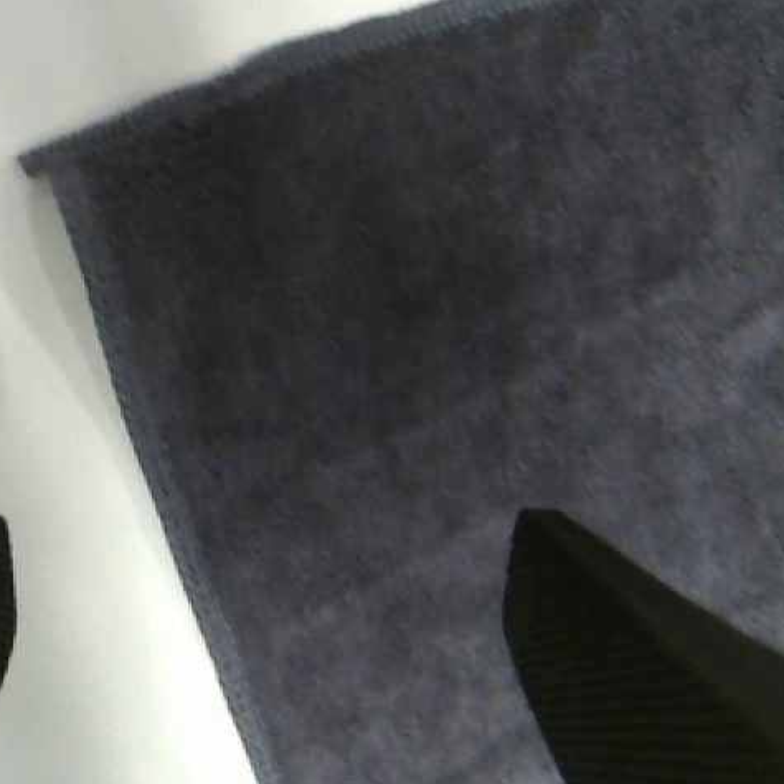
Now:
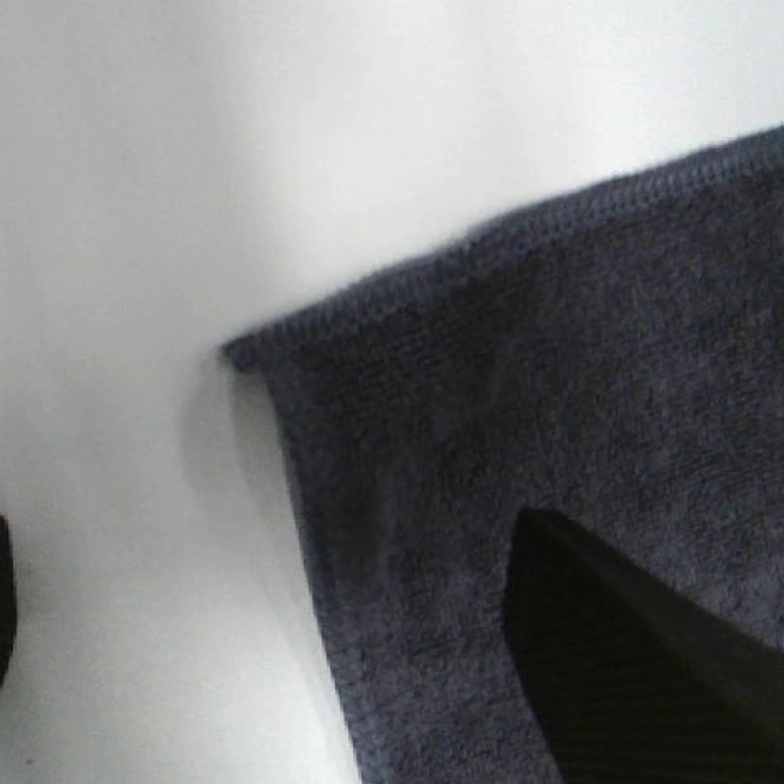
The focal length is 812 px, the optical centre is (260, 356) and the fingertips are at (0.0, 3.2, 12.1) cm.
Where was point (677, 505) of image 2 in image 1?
[441, 315]
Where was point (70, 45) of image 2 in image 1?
out of view
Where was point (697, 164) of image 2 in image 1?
[443, 6]
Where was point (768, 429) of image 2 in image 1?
[521, 249]
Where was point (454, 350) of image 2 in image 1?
[223, 163]
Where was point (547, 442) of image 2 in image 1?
[318, 254]
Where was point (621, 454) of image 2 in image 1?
[387, 267]
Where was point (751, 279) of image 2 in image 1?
[498, 112]
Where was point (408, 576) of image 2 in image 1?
[200, 369]
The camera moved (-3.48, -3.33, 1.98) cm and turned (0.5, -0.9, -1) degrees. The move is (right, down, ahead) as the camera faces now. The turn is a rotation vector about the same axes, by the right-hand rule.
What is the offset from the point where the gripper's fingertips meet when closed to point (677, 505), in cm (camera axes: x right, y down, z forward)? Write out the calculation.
Same point in image 1: (441, 315)
Lens distortion: small
Without the rotation = (441, 315) rotated by (-0.5, 0.9, 1) degrees = (455, 325)
Parallax in x = 455 - 677 = -222 px
Pixels from centre = 455 - 260 = 195 px
Depth = (focal length · move right - pixels from centre · move ahead) / parallax = (812 · (-3.48) - 195 · 1.98) / (-222) = (-2825.76 - 386.1) / (-222) = -3211.86 / (-222) = 14.5 cm
Right of the camera ≈ 7.3 cm
Down from the camera ≈ 2.6 cm
Offset = (right, down, depth) - fingertips = (7.3, 2.6, 14.5) - (0.0, 3.2, 12.1) = (7.3, -0.6, 2.4) cm
Would the fingertips close on that exact spot? no
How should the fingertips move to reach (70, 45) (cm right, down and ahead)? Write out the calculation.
Same point in image 1: out of view, so can't triangulate
Depth by eye ≈ 11.4 cm
Right of the camera = (x - centre x) · depth / focal length = (70 - 260) · 11.4 / 812 = -2.7 cm
Down from the camera = (y - centre y) · depth / focal length = (45 - 356) · 11.4 / 812 = -4.4 cm
Offset = (right, down, depth) - fingertips = (-2.7, -4.4, 11.4) - (0.0, 3.2, 12.1) = (-2.7, -7.6, -0.7) cm
Would the fingertips close on that exact spot? no
